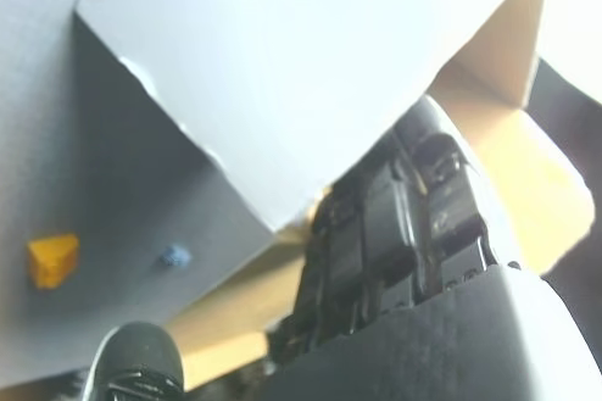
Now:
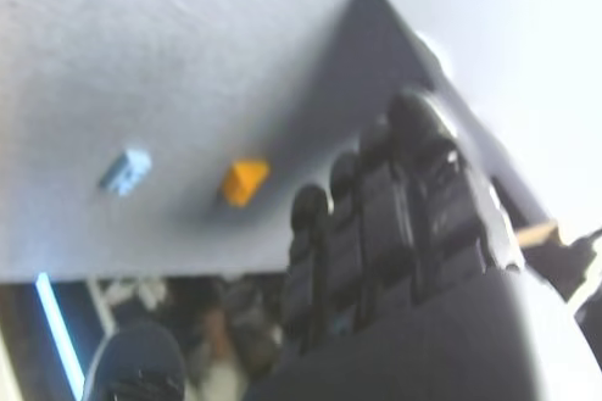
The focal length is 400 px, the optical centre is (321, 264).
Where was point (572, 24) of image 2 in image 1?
[258, 11]
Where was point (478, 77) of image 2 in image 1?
[184, 89]
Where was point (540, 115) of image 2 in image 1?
[249, 114]
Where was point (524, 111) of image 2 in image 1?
[234, 114]
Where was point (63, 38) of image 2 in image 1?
out of view
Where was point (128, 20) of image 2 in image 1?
out of view
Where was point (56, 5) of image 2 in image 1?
out of view
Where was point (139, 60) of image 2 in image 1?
out of view
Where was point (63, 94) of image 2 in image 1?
out of view
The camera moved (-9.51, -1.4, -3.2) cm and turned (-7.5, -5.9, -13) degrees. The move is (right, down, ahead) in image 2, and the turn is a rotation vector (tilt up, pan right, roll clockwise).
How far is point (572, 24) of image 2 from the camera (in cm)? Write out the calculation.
Same point in image 1: (258, 11)
Lens distortion: small
Corrected for the turn = (258, 11) rotated by (7.5, 5.9, 13) degrees = (365, -72)
Disparity in x = 365 - 572 = -207 px
Pixels from centre = 365 - 321 = 44 px
Depth = (focal length × move right - pixels from centre × move ahead) / disparity = (400 × (-9.51) - 44 × (-3.2)) / (-207) = (-3804 - (-140.8)) / (-207) = -3663.2 / (-207) = 17.7 cm
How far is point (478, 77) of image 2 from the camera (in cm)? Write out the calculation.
Same point in image 1: (184, 89)
Lens distortion: small
Corrected for the turn = (184, 89) rotated by (7.5, 5.9, 13) degrees = (270, 5)
Disparity in x = 270 - 478 = -208 px
Pixels from centre = 270 - 321 = -51 px
Depth = (focal length × move right - pixels from centre × move ahead) / disparity = (400 × (-9.51) - (-51) × (-3.2)) / (-208) = (-3804 - 163.2) / (-208) = -3967.2 / (-208) = 19.1 cm
